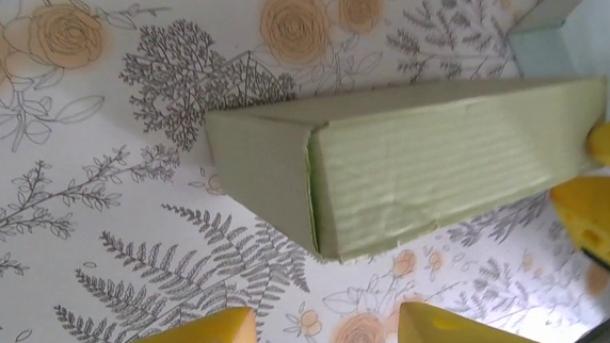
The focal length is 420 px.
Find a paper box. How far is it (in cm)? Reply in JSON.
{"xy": [355, 173], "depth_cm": 12.4}
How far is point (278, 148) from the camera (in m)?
0.135
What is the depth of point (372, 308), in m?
0.267
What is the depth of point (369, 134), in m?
0.125
